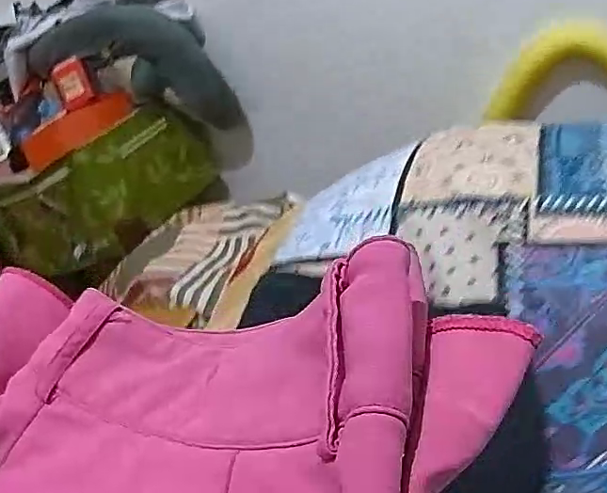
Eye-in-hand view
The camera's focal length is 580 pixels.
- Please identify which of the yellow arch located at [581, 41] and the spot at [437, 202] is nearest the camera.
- the spot at [437, 202]
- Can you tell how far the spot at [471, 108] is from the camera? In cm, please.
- about 129.0 cm
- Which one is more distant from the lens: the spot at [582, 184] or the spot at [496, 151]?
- the spot at [496, 151]
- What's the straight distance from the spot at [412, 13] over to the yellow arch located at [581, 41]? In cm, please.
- about 36.9 cm
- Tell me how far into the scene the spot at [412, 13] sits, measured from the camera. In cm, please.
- about 122.4 cm
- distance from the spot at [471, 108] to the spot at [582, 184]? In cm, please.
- about 87.2 cm
